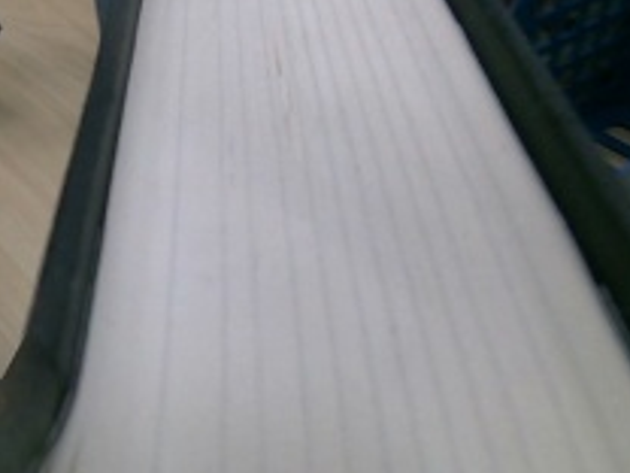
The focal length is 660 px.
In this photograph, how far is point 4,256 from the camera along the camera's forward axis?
318 millimetres

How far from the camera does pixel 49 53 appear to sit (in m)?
0.46

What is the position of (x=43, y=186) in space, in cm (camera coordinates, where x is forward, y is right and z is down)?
(35.8, -15.5, -2.9)

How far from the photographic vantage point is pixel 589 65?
0.37 m

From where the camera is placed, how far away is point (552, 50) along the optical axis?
342mm

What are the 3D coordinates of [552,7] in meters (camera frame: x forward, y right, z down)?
(0.323, 0.105, -0.103)

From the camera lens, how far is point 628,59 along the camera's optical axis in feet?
1.31

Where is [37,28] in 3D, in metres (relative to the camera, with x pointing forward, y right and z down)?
(0.488, -0.215, -0.163)

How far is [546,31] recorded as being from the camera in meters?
0.33

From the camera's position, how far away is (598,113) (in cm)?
41.3

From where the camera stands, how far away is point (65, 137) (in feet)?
1.28

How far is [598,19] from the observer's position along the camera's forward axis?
0.35m
